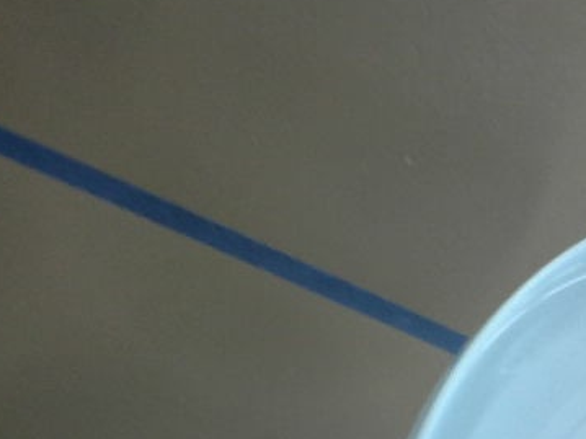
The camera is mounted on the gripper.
The surface at (436, 82) to the surface at (503, 188), how far?
A) 5.5cm
B) 2.7cm
Answer:
A
Is the surface at (539, 379) in front of the surface at (436, 82), as seen from the camera?
A) No
B) Yes
Answer:
B
For this image, determine the depth of the surface at (328, 286).
A) 14.0cm
B) 30.8cm
C) 6.4cm
Answer:
B
the surface at (503, 188) or the surface at (150, 116) nearer to camera
A) the surface at (503, 188)
B) the surface at (150, 116)
Answer:
B
Let me know the depth of the surface at (297, 248).
A) 88.6cm
B) 51.8cm
C) 151.7cm
D) 30.3cm
Answer:
D
What's the spatial distance between the surface at (539, 379) and the surface at (297, 248)?
A) 14.2cm
B) 7.6cm
Answer:
A
What's the camera's distance to the surface at (74, 328)?
A) 28.1cm
B) 54.1cm
Answer:
A
